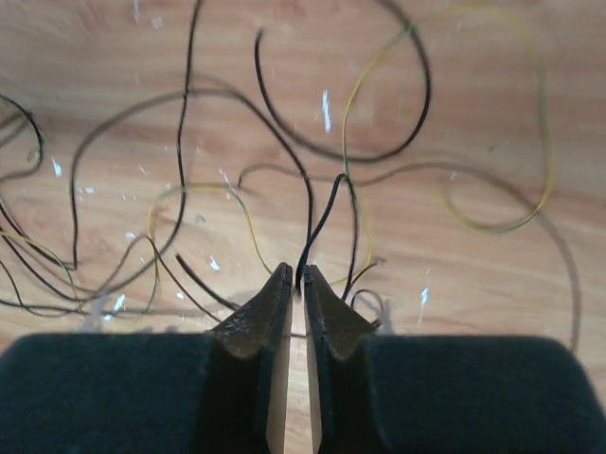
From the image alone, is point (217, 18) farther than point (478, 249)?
Yes

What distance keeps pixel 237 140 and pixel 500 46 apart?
182 millimetres

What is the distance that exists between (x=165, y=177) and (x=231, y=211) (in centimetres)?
6.5

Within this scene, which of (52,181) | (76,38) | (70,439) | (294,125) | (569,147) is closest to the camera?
(70,439)

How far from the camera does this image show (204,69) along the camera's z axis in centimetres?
27.8

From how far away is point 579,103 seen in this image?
0.687 feet

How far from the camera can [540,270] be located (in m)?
0.223

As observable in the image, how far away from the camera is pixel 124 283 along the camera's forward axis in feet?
1.054

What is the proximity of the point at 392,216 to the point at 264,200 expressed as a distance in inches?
3.66

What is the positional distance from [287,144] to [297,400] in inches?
7.63

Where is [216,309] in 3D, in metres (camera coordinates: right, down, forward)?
(-0.067, 0.069, 0.296)

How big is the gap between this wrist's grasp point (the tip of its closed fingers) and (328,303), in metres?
0.050

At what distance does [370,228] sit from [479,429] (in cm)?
22.6

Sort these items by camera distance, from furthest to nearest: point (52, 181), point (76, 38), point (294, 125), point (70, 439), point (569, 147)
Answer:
point (52, 181) > point (76, 38) > point (294, 125) > point (569, 147) > point (70, 439)

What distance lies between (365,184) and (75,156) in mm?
258

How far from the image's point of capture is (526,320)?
228 millimetres

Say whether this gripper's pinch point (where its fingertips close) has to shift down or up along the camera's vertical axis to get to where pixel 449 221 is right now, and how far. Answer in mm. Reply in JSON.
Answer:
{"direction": "up", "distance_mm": 21}

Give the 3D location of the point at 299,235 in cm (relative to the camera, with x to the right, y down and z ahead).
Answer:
(0.0, 0.8, 26.8)

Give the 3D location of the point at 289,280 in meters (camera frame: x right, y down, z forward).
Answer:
(-0.004, 0.019, 0.124)

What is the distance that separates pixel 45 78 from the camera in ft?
1.071

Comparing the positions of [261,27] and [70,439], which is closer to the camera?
[70,439]

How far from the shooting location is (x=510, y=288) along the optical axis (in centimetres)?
22.9

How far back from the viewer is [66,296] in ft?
1.122

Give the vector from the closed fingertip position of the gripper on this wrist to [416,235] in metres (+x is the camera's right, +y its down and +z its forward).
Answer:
(0.083, -0.012, 0.095)

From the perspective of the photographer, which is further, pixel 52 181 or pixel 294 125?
pixel 52 181

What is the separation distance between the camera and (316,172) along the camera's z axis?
0.260m

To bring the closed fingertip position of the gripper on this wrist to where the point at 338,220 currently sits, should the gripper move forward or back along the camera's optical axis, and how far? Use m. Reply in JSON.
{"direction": "forward", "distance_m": 0.109}
